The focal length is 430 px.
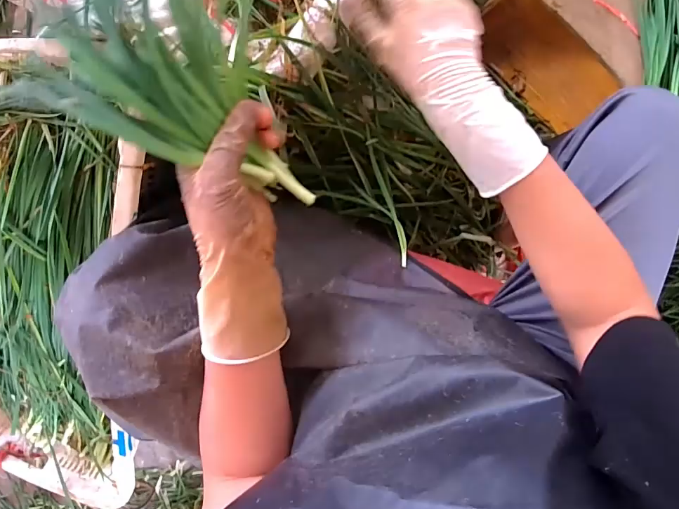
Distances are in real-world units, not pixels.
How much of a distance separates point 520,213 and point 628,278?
0.108 meters

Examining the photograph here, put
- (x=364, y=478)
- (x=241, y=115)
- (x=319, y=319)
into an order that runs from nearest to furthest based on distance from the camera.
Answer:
1. (x=364, y=478)
2. (x=241, y=115)
3. (x=319, y=319)

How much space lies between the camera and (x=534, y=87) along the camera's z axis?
2.270ft

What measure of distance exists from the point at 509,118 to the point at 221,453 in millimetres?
367

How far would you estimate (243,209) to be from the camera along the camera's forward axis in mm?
288

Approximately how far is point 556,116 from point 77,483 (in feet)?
3.542

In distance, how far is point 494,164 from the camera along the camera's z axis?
0.296 m

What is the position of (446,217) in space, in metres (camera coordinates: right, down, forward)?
(0.165, -0.057, 0.648)

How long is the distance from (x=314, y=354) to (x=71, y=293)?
0.762 ft

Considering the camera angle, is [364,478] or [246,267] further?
[246,267]

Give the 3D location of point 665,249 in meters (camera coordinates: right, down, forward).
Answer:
(0.347, -0.003, 0.364)

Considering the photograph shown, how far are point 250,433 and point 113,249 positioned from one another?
207mm

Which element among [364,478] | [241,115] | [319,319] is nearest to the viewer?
[364,478]

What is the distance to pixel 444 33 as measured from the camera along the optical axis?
281mm

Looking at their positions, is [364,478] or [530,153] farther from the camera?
[530,153]

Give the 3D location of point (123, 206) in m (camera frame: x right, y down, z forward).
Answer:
(-0.242, -0.052, 0.437)

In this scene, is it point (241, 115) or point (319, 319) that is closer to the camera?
point (241, 115)

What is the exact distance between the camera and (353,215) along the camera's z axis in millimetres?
628

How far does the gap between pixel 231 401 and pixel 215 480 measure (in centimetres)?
9.6

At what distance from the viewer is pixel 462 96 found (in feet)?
0.937

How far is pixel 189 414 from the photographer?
36.5cm

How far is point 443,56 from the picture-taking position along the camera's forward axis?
0.926 ft

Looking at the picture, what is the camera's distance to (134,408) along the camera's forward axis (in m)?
0.335
